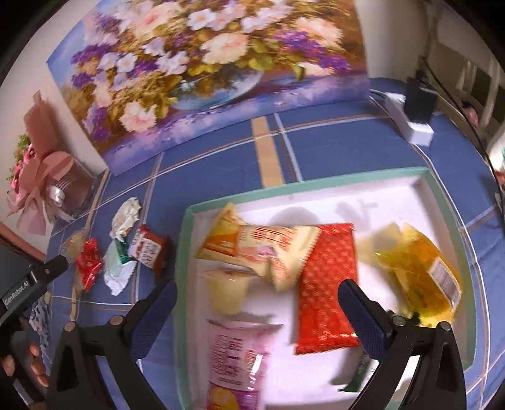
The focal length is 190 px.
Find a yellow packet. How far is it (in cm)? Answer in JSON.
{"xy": [276, 252], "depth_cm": 15.6}
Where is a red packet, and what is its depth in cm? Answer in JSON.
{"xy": [325, 329], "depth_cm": 13.5}
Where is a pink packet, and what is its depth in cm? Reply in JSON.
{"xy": [239, 352], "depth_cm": 12.5}
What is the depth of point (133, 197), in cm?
31.6
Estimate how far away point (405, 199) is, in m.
0.176
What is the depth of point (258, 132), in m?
0.294
